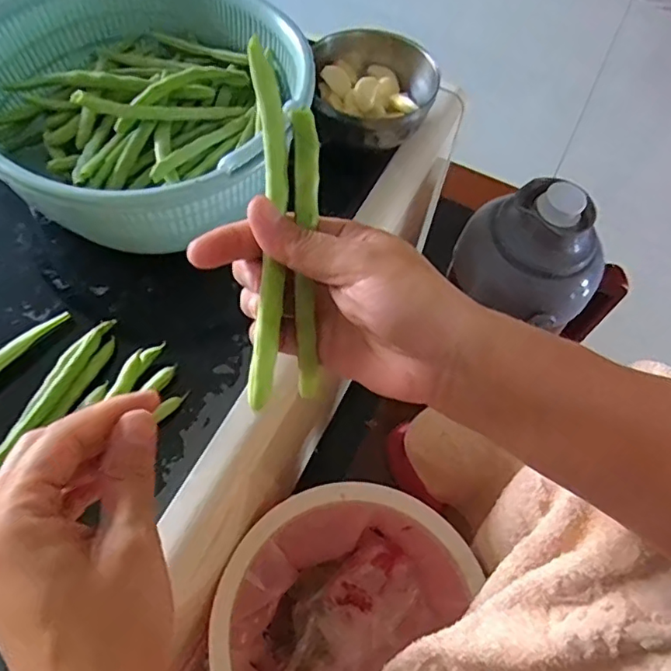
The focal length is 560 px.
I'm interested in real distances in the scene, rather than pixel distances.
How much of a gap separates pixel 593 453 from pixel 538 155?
1558 mm

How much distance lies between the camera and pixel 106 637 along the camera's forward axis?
18.7cm

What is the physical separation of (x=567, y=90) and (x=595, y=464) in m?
1.436

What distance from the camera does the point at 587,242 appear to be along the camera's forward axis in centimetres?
56.1

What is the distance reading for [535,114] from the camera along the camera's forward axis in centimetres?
153.6

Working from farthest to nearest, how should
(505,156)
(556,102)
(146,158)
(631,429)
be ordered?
(505,156) > (556,102) > (146,158) > (631,429)

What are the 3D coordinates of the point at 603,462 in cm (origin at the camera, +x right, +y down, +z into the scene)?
(12.2, 5.8, 25.5)

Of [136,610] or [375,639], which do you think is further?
[375,639]

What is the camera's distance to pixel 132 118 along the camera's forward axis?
45.2 centimetres

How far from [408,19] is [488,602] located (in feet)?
5.349

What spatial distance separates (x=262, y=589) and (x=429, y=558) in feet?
0.527

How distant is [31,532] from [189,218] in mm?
277

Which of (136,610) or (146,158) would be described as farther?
(146,158)

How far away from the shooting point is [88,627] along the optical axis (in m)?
0.186

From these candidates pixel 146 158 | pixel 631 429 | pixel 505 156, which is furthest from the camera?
pixel 505 156

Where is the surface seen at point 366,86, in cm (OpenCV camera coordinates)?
(2.8, -23.1, 51.9)

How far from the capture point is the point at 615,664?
1.102ft

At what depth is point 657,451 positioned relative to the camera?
0.813 ft

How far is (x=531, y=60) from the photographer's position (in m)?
1.459

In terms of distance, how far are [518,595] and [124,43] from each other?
57.4cm

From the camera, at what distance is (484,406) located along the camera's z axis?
0.257m

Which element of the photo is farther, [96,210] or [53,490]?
[96,210]

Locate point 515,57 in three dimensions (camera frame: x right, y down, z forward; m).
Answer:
(0.477, -0.739, 1.486)
